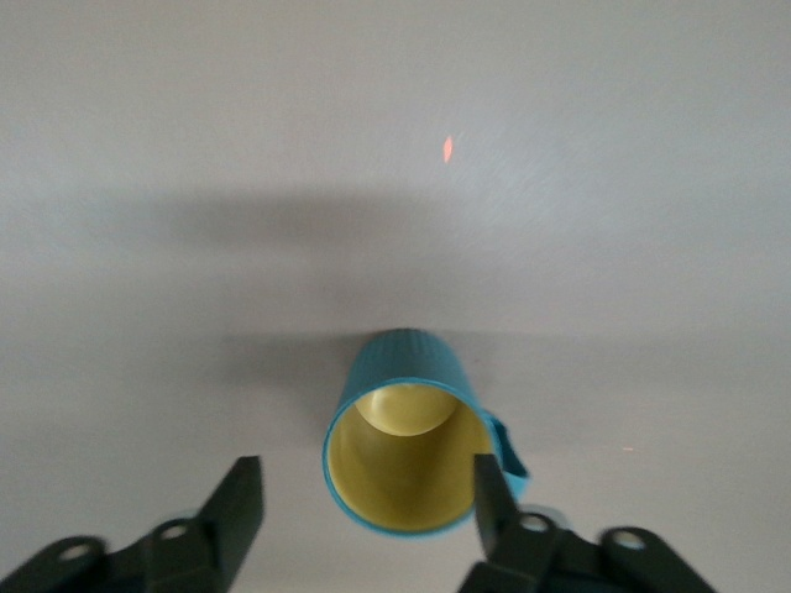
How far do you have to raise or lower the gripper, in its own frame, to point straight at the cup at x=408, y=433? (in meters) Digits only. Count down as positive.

0.045

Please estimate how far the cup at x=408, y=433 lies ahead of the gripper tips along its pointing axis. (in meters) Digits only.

0.143

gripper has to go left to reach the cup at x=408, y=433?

Nope

